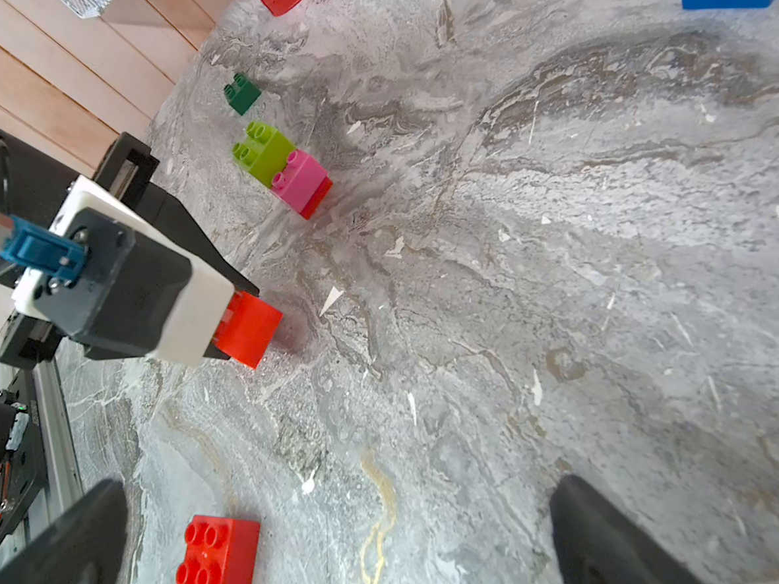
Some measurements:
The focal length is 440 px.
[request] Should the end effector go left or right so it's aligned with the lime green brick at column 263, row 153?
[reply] left
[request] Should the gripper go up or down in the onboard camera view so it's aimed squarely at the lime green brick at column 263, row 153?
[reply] up
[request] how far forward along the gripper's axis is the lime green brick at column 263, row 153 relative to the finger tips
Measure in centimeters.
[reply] 22
